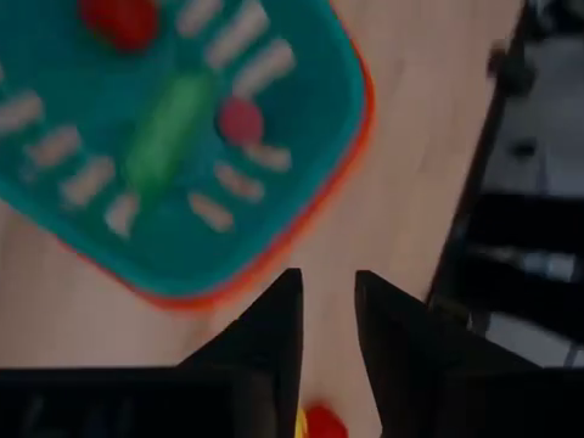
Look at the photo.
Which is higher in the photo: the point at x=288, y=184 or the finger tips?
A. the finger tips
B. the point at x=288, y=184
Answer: B.
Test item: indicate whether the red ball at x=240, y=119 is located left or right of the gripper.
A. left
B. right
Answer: A.
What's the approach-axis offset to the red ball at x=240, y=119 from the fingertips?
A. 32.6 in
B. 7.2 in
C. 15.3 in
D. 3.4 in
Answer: B.
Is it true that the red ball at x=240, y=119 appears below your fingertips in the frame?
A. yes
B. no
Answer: B.
